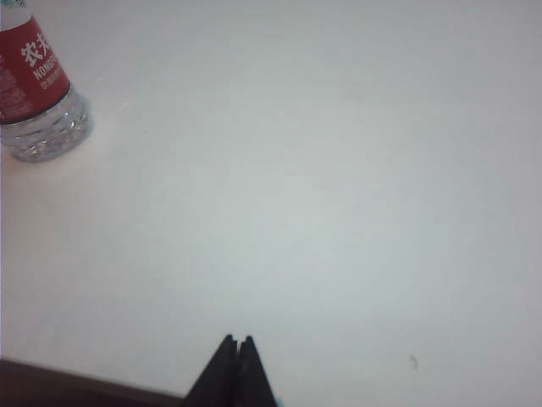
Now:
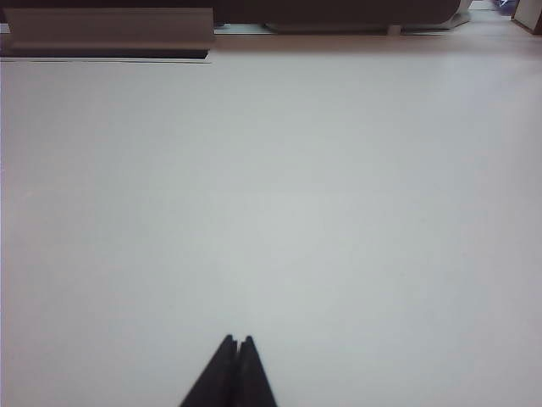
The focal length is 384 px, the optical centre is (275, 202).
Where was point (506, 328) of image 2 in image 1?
out of view
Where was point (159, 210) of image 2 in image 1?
[260, 123]
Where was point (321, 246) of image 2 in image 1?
[457, 166]
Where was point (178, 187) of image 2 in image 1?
[278, 98]
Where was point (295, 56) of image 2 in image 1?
out of view
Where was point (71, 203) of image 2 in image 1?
[167, 115]
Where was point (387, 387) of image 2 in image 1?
out of view
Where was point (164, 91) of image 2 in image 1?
out of view
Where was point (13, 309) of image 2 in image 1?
[121, 221]
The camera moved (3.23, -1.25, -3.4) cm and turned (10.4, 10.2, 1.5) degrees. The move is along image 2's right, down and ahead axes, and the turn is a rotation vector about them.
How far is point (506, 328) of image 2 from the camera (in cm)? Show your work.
Match in image 1: out of view, so can't triangulate
Depth ≈ 22.5 cm
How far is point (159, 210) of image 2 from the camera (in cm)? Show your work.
Match in image 1: (260, 123)
Lens distortion: small
With the camera's turn undone = (260, 123) rotated by (-10.4, -10.2, -1.5) degrees = (190, 194)
Parallax in x = 190 − 159 = 31 px
Pixels from centre = 190 − 275 = -85 px
Depth = (focal length × move right − pixels from centre × move ahead) / parallax = (384 × 3.23 − (-85) × (-3.4)) / 31 = (1240.32 − 289) / 31 = 951.32 / 31 = 30.7 cm
